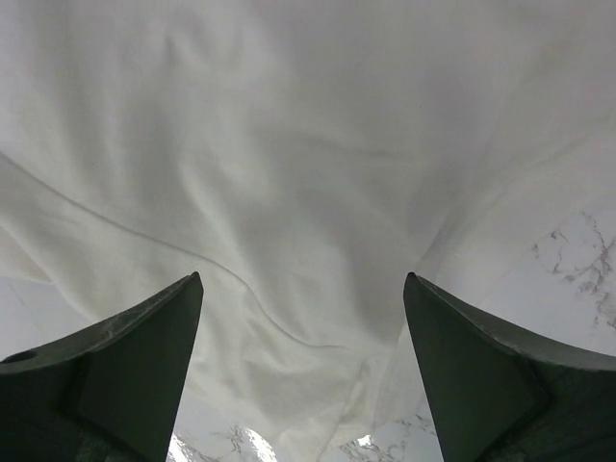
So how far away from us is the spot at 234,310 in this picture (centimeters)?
Around 20.8 centimetres.

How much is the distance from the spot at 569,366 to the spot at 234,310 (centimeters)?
Best guess: 17.0 centimetres.

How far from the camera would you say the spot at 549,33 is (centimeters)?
Looks like 13.6 centimetres.

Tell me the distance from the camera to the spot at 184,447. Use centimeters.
It's 26.0 centimetres away.

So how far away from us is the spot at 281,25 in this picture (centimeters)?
Depth: 15.2 centimetres.

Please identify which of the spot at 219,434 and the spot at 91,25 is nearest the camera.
The spot at 91,25 is nearer the lens.

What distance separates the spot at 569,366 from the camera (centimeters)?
Approximately 6.1 centimetres.

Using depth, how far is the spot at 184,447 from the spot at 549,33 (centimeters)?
Close to 30.8 centimetres.

